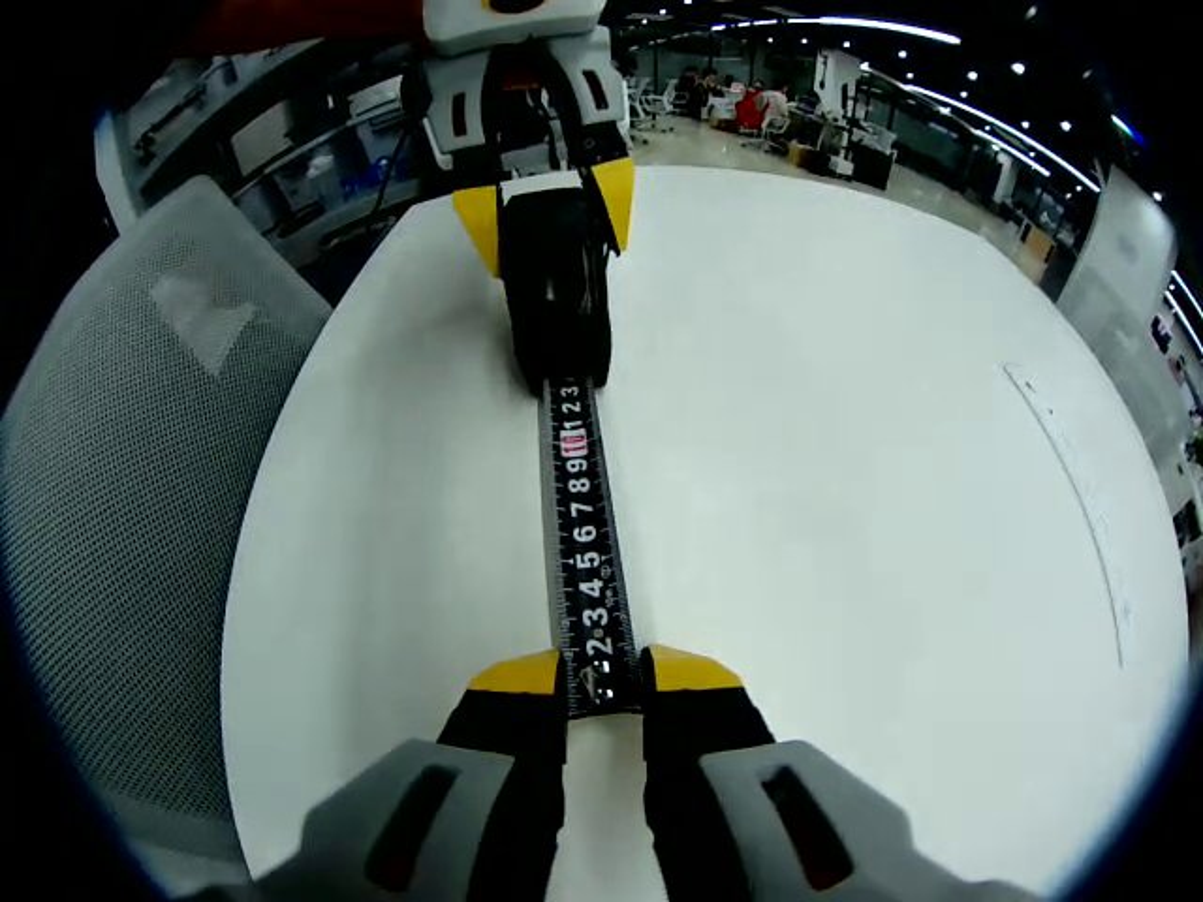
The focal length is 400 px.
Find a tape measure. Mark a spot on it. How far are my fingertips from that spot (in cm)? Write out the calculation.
Where the fingertips would meet: at (618, 646), depth ≈ 12.5 cm
Tape measure: at (591, 609), depth ≈ 12.0 cm
Forward = object depth − fingertip depth = 12.0 − 12.5 = -0.5 cm
Right of the fingertips ≈ -0.9 cm
Down from the fingertips ≈ -1.6 cm
Straight-line distance = √(forward² + right² + down²) = √((-0.5)² + (-0.9)² + (-1.6)²) = 1.9 cm
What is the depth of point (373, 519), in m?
0.158
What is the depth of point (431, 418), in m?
0.190
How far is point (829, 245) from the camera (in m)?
0.305
